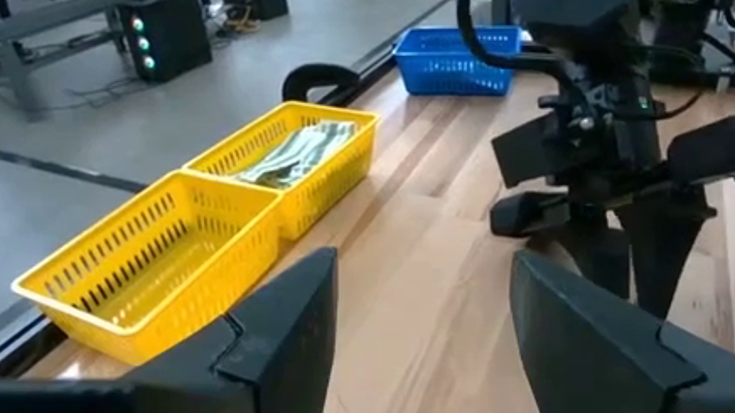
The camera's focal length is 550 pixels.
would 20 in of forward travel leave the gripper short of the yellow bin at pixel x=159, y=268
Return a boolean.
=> False
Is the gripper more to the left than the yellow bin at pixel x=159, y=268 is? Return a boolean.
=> False
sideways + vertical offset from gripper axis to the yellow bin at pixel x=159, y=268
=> 7.4 in left; 6.0 in down
